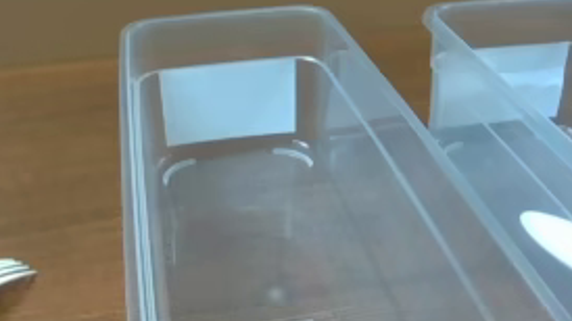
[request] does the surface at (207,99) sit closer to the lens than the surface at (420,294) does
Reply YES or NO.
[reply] NO
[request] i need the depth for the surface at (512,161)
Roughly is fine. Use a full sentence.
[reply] The z-distance from the camera to the surface at (512,161) is 0.37m.
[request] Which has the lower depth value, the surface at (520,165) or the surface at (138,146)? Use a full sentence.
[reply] When the surface at (520,165) and the surface at (138,146) are compared by distance to the camera, the closer is the surface at (138,146).
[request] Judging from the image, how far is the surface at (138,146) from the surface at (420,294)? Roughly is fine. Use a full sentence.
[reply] distance from the surface at (138,146) to the surface at (420,294) is roughly 0.16m
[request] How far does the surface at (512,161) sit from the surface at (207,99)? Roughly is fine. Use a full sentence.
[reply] The actual distance between the surface at (207,99) and the surface at (512,161) is close to 0.19m.
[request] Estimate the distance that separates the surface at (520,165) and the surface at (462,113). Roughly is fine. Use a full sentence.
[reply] Between the surface at (520,165) and the surface at (462,113), the distance is 0.07m.
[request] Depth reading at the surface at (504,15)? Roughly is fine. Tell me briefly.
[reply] The depth of the surface at (504,15) is 0.44m.
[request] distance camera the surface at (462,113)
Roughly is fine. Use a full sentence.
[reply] The z-distance from the camera to the surface at (462,113) is 0.43m.
